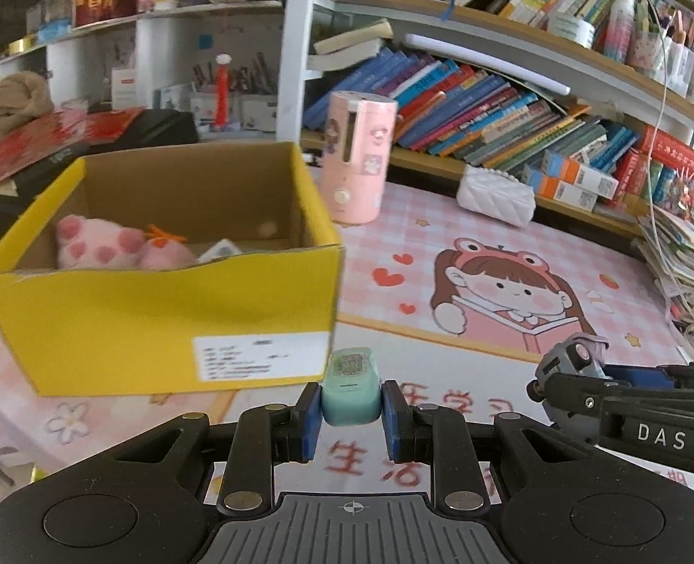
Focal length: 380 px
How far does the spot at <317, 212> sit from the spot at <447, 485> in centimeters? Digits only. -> 21.1
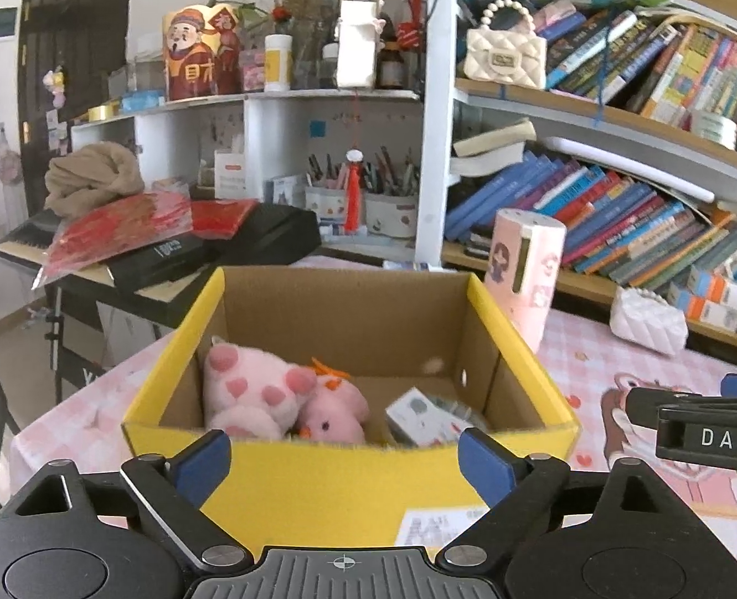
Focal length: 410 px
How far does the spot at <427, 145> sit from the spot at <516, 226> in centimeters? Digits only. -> 25.9
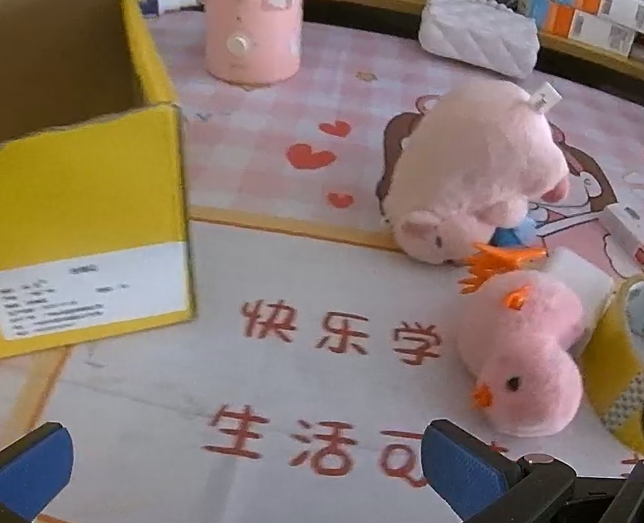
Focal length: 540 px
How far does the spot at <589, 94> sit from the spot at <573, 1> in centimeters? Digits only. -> 11.5
